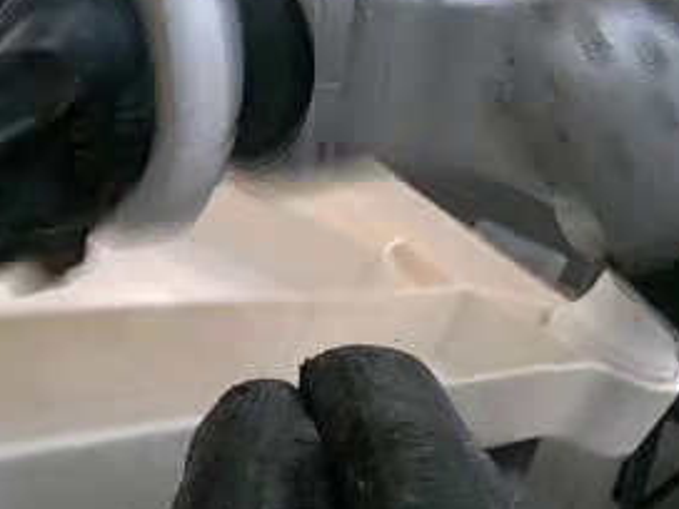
**Question:** Give me the range from the camera to the spot at (x=517, y=275). Give it in inches.
**Answer:** 16.3 inches

**Question:** Between the spot at (x=128, y=33) and the spot at (x=642, y=250), what's the distance in inches?
**Answer:** 5.0 inches

**Question:** Quick one: depth of the spot at (x=188, y=1) in inches?
**Answer:** 6.0 inches

**Question:** The spot at (x=128, y=33): how much farther than the spot at (x=338, y=502) in inches?
**Answer:** 3.1 inches

**Question:** What is the Euclidean distance between the spot at (x=210, y=500) and the spot at (x=660, y=66) in inches?
**Answer:** 6.2 inches

**Question:** Kindly provide the distance between the spot at (x=338, y=502) and the spot at (x=517, y=275). Give it in inches.
**Answer:** 13.7 inches

**Question:** The spot at (x=660, y=66) is how far from the camera in inches?
**Answer:** 8.0 inches

**Question:** Relative to the camera, is the spot at (x=210, y=500) farther off than the spot at (x=642, y=250)?
**Answer:** No

